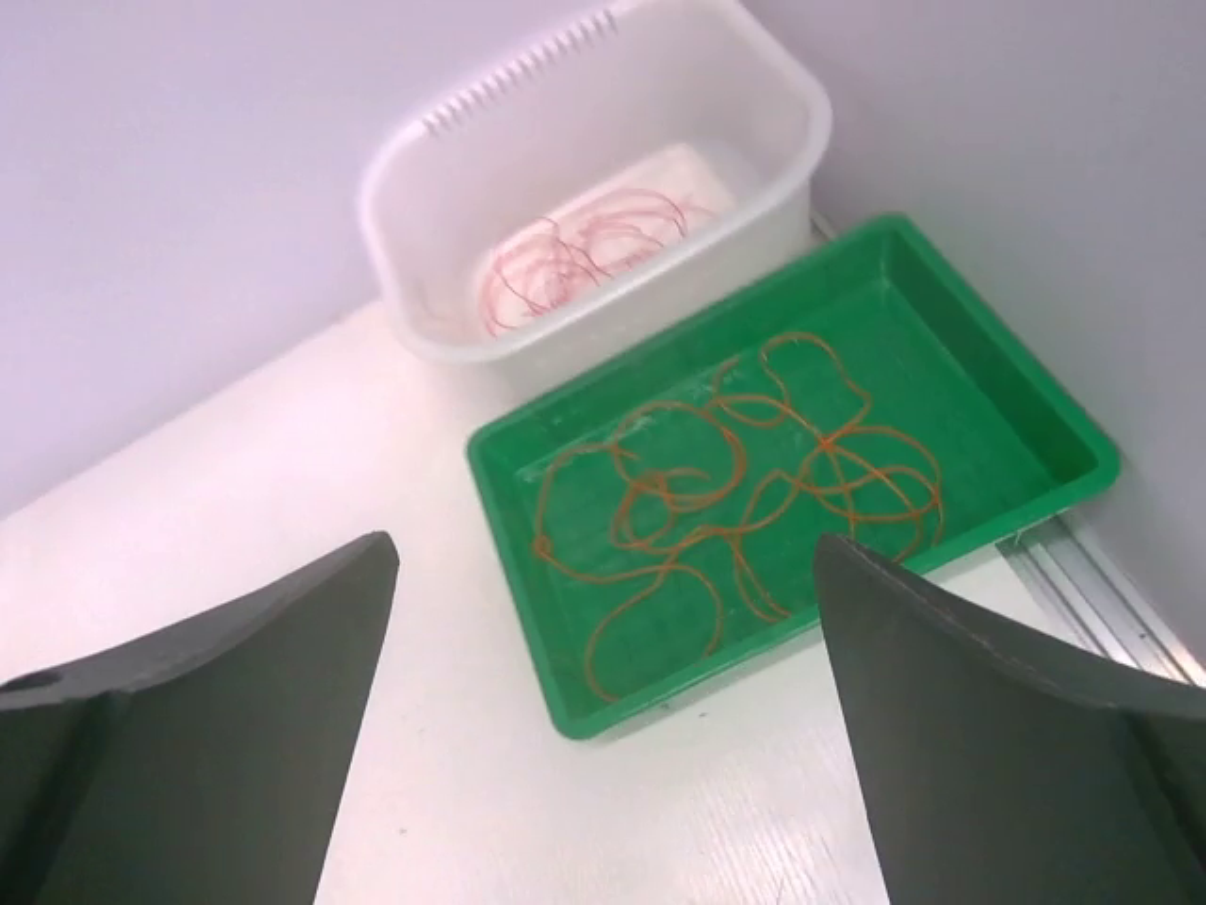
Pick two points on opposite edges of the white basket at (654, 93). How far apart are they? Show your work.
Physical span ≈ 35.0 cm
Edge pixels: (386, 297), (809, 74)
Span in pixels = sqrt((809 - 386)^2 + (297 - 74)^2) = 478 px
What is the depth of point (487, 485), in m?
0.560
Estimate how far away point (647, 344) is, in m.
0.565
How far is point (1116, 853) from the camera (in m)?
0.063
